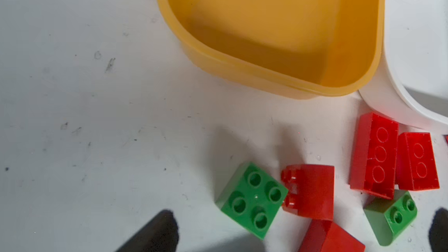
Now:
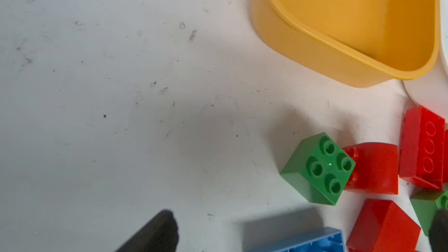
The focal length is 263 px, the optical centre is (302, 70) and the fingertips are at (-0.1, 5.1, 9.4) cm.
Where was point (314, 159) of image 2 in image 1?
[238, 194]
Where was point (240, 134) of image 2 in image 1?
[168, 167]
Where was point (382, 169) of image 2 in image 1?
[319, 191]
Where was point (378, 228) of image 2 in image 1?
out of view
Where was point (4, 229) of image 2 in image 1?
out of view
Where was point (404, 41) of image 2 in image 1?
[351, 45]
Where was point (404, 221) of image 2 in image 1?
[346, 242]
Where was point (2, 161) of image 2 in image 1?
out of view
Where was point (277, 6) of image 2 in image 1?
[183, 38]
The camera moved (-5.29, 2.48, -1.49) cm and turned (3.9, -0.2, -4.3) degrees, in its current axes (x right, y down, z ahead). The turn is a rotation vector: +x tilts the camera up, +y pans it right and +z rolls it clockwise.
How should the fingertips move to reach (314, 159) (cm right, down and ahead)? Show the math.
Match in image 1: (238, 194)
Lens distortion: small
Corrected for the turn = (238, 194) rotated by (-3.9, 0.2, 4.3) degrees = (227, 211)
Disparity in x = 227 − 314 = -87 px
Pixels from centre = 227 − 302 = -75 px
Depth = (focal length × move right − pixels from centre × move ahead) ÷ disparity = (263 × (-5.29) − (-75) × (-1.49)) ÷ (-87) = (-1391.27 − 111.75) ÷ (-87) = -1503.02 ÷ (-87) = 17.3 cm
Right of the camera ≈ 0.8 cm
Down from the camera ≈ 5.4 cm
Offset = (right, down, depth) − fingertips = (0.8, 5.4, 17.3) − (-0.1, 5.1, 9.4) = (0.9, 0.3, 7.9) cm
Between the fingers? no
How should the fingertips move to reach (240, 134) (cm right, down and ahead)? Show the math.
Match in image 1: (168, 167)
Lens distortion: small
Corrected for the turn = (168, 167) rotated by (-3.9, 0.2, 4.3) degrees = (158, 177)
Disparity in x = 158 − 240 = -82 px
Pixels from centre = 158 − 302 = -144 px
Depth = (focal length × move right − pixels from centre × move ahead) ÷ disparity = (263 × (-5.29) − (-144) × (-1.49)) ÷ (-82) = (-1391.27 − 214.56) ÷ (-82) = -1605.83 ÷ (-82) = 19.6 cm
Right of the camera ≈ -4.6 cm
Down from the camera ≈ 4.4 cm
Offset = (right, down, depth) − fingertips = (-4.6, 4.4, 19.6) − (-0.1, 5.1, 9.4) = (-4.5, -0.7, 10.2) cm
Between the fingers? no
